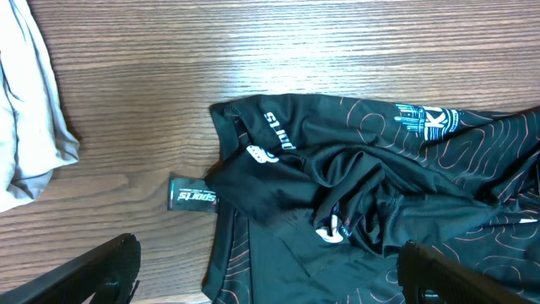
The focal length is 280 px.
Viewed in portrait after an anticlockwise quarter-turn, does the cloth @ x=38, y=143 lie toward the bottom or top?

Bottom

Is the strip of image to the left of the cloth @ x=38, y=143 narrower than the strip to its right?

Yes

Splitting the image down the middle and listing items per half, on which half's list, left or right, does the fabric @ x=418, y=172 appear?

Right

